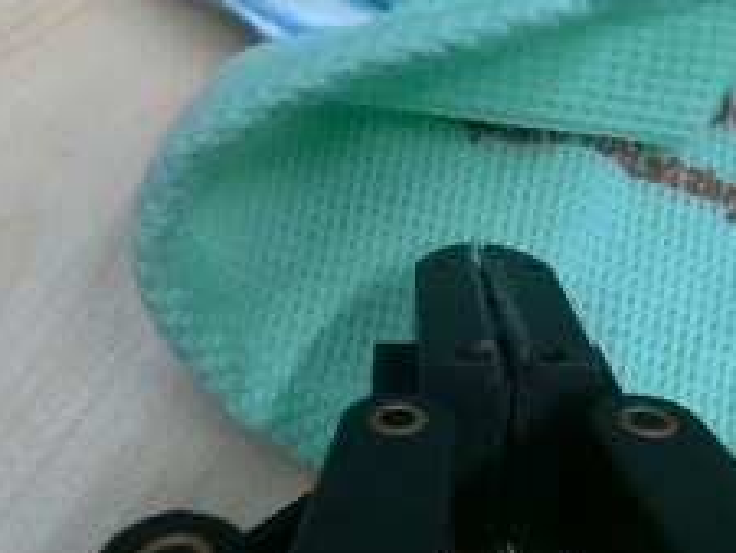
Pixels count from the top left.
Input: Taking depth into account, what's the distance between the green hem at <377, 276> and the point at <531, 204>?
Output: 2.5 cm.
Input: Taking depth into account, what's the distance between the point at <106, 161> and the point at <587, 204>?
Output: 7.9 cm.
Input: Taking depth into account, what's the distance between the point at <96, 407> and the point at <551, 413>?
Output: 7.0 cm.
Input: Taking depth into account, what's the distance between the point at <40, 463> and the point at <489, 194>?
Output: 7.6 cm.
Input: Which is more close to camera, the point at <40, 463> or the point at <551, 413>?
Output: The point at <551, 413>.
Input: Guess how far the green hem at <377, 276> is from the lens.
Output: 9.8 cm.
